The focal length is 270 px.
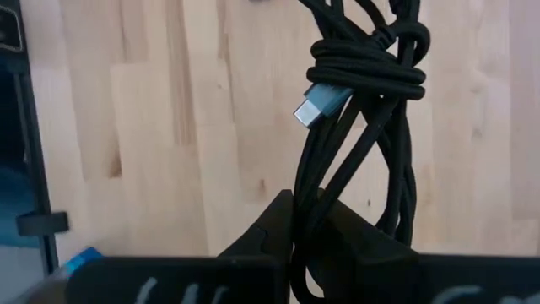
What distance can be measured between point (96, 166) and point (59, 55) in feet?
0.445

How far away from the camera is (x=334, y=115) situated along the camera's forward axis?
9.3cm

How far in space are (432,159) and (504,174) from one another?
0.298ft

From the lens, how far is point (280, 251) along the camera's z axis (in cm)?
6.2

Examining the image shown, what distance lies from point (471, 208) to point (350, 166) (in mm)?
331

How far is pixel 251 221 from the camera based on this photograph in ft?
1.089

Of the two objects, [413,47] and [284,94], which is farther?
[284,94]

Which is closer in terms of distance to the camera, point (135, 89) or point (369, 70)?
point (369, 70)

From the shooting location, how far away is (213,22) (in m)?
0.313

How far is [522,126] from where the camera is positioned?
324 mm

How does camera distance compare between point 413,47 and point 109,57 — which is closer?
point 413,47

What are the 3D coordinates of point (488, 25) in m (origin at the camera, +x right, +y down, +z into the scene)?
(0.250, -0.149, 0.315)

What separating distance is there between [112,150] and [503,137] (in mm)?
466

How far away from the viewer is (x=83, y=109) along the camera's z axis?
1.057 ft

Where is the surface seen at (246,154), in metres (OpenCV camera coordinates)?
(-0.030, 0.001, 0.326)

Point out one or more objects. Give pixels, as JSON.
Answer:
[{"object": "black coiled cable", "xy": [359, 127]}]

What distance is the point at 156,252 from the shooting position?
1.101 feet

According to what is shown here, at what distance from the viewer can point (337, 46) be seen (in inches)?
3.51
